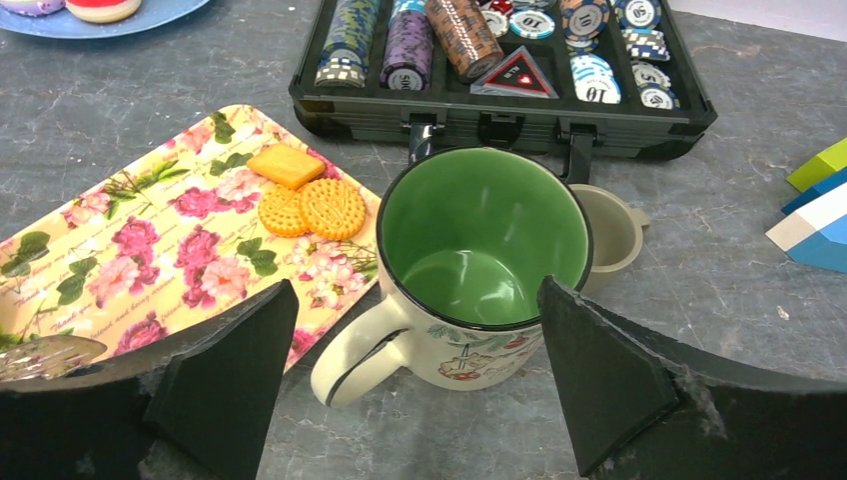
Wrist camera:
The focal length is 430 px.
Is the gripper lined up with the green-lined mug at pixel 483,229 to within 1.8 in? no
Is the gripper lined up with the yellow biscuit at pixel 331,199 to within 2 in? no
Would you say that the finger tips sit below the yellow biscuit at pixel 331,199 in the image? Yes.
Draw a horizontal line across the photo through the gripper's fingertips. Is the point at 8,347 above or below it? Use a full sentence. In the photo, the point at 8,347 is below the gripper's fingertips.
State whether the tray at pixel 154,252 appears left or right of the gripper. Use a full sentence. Horizontally, the tray at pixel 154,252 is offset from the gripper to the left.
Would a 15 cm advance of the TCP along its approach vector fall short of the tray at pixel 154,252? no
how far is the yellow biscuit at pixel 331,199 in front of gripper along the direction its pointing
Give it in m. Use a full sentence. The approach depth from the fingertips to the yellow biscuit at pixel 331,199 is about 0.138 m.
